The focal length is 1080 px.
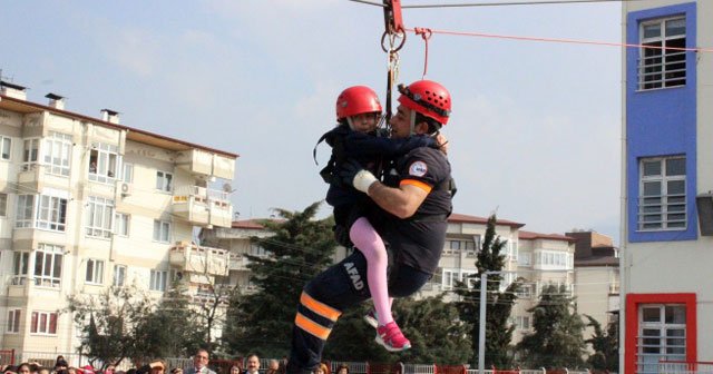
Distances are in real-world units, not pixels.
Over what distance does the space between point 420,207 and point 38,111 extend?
49404 millimetres

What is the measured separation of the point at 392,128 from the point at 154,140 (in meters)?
54.9

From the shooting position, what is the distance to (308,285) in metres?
5.96

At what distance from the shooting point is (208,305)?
57094 mm

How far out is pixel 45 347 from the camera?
170 feet

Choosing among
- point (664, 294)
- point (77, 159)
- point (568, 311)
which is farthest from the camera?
point (568, 311)

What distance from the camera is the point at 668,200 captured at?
28391 millimetres

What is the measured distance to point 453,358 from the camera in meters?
49.0

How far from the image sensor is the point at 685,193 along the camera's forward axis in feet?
91.8

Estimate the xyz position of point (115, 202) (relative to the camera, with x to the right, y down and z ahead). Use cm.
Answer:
(-1279, 80, 5744)

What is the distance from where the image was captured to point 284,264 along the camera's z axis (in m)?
47.7

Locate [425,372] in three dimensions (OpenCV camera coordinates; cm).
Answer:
(186, 504, 2942)

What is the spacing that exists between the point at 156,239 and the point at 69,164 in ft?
27.1

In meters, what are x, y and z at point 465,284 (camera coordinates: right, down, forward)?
(6.41, 5.75, 63.91)

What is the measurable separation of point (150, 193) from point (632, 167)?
36.7 metres

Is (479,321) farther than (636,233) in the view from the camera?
Yes

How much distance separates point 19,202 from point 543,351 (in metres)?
37.9

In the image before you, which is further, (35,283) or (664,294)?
(35,283)

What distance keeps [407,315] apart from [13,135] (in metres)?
21.2

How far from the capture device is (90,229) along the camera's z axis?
55.8m

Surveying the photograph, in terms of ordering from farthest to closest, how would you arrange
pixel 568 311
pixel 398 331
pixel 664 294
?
pixel 568 311 > pixel 664 294 > pixel 398 331

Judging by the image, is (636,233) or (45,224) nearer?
(636,233)

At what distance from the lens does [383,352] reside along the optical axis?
4547cm
